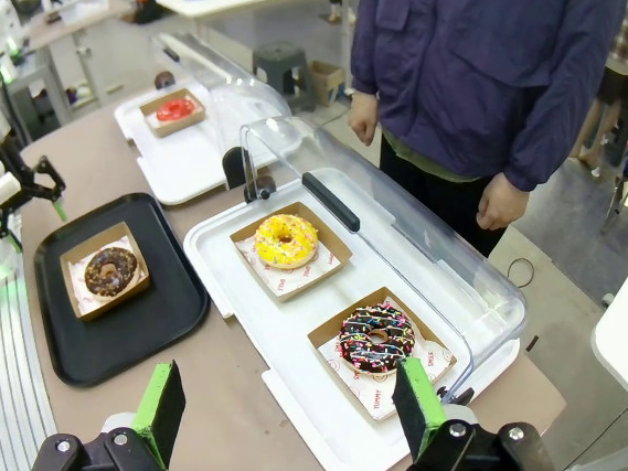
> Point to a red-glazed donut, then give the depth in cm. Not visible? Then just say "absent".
<177, 110>, 86.3 centimetres
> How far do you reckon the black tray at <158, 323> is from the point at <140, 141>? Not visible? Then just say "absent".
48.4 centimetres.
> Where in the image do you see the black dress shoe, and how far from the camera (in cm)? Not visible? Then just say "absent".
absent
